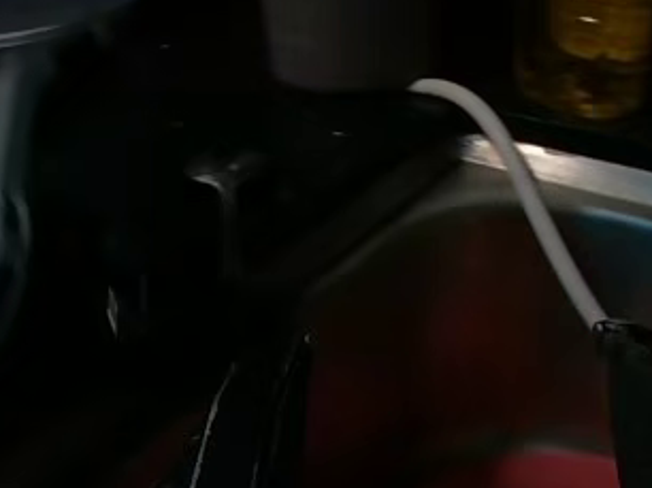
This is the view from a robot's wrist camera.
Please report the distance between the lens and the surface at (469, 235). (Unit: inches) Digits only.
18
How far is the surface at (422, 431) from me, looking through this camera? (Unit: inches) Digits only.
20
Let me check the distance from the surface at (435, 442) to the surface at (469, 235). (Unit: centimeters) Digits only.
13
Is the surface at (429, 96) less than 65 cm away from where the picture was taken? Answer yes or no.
yes
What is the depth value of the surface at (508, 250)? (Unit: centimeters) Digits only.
46
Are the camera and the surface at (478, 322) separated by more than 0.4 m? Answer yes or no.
yes
